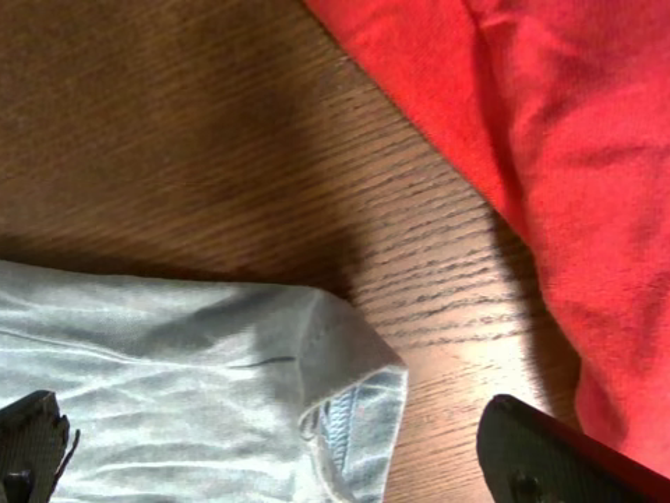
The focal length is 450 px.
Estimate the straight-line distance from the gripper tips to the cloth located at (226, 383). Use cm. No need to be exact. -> 5 cm
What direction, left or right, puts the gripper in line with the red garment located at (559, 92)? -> right
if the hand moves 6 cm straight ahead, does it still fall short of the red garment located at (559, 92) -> no
